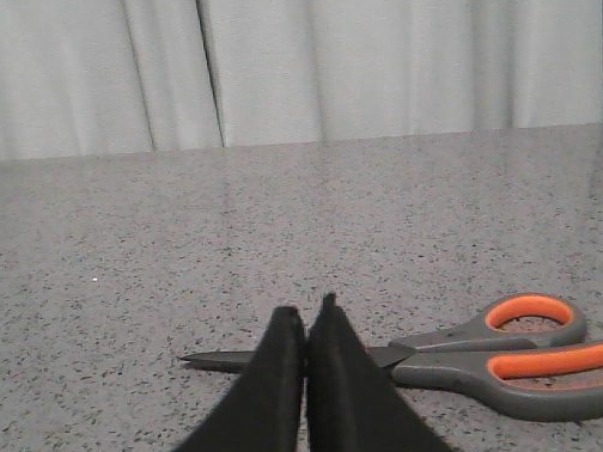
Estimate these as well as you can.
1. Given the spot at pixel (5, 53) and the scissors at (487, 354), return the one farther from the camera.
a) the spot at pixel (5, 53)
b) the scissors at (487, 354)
a) the spot at pixel (5, 53)
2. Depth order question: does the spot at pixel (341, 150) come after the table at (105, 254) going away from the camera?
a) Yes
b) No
a) Yes
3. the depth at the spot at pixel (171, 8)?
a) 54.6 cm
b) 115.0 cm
a) 54.6 cm
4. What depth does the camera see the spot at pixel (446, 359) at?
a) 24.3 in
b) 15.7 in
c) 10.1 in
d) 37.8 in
c) 10.1 in
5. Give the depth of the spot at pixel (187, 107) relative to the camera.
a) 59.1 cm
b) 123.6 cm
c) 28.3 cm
a) 59.1 cm
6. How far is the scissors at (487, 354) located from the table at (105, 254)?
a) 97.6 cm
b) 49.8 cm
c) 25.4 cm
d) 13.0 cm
c) 25.4 cm
